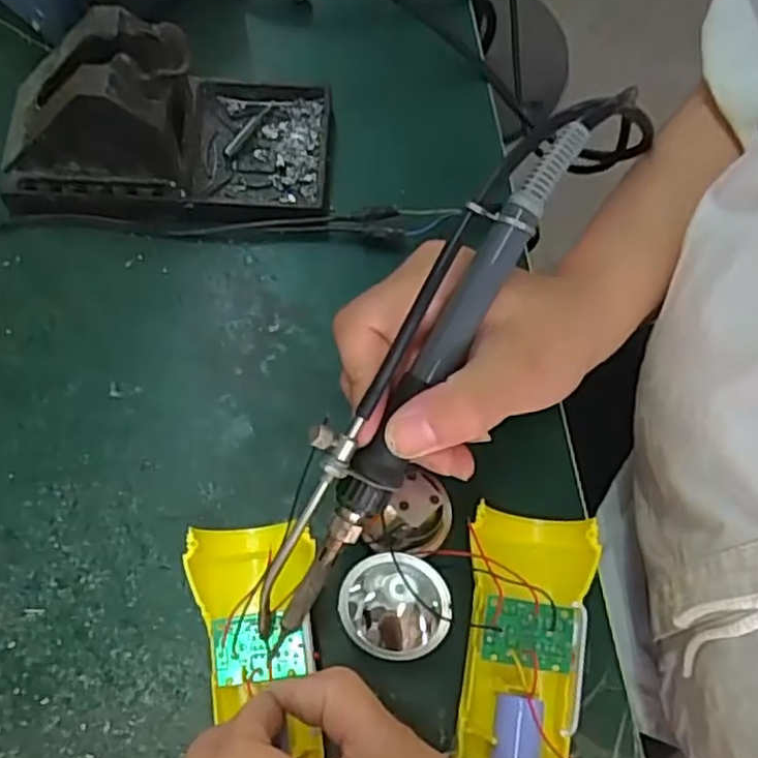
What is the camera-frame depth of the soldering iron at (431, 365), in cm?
24.4
